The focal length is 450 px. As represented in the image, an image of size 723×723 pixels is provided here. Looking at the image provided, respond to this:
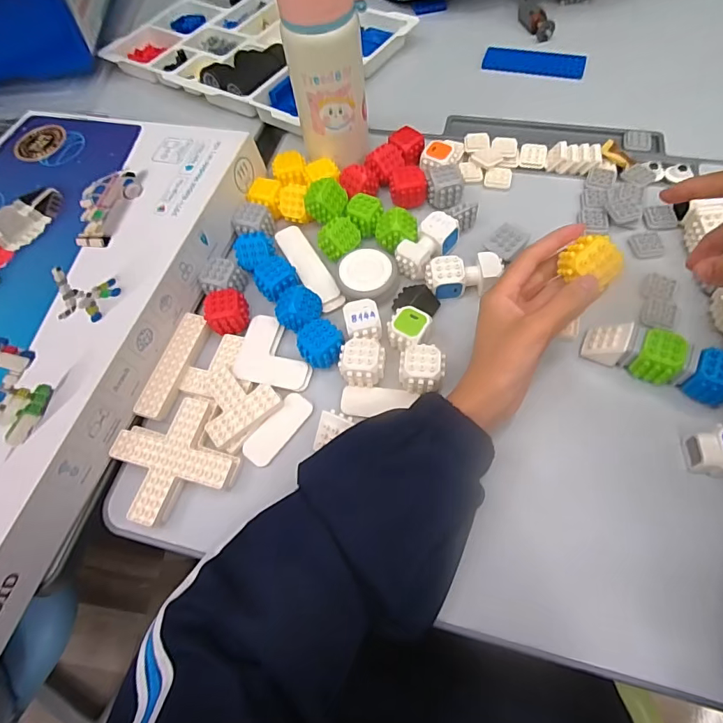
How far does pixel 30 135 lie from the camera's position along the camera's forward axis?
1.689ft

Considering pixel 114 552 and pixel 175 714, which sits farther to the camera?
pixel 114 552

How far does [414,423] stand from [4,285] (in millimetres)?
387

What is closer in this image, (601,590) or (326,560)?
(326,560)

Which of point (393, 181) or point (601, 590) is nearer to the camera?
point (601, 590)

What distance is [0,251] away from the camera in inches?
17.07

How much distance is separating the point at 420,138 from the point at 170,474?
421 mm

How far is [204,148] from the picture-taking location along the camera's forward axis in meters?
0.47

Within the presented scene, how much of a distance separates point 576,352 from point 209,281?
33.7 cm

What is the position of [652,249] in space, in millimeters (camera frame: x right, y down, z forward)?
(278, -107, 431)

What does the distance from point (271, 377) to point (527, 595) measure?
25.7cm

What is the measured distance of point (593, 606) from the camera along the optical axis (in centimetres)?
30.9

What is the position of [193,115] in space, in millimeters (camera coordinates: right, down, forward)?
(-215, -315, 580)

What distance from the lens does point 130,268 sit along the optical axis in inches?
15.90

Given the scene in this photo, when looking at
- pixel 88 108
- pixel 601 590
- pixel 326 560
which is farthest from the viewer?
pixel 88 108

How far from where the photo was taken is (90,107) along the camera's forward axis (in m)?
0.63

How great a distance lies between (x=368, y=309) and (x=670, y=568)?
0.29m

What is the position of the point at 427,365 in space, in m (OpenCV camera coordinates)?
(0.053, 0.003, 0.365)

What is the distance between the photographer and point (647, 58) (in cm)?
63.4

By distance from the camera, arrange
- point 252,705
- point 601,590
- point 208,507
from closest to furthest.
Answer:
point 252,705 → point 601,590 → point 208,507

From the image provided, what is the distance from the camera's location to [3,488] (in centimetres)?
31.1

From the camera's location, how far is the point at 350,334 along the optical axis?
389 millimetres

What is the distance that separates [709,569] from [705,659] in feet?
0.18
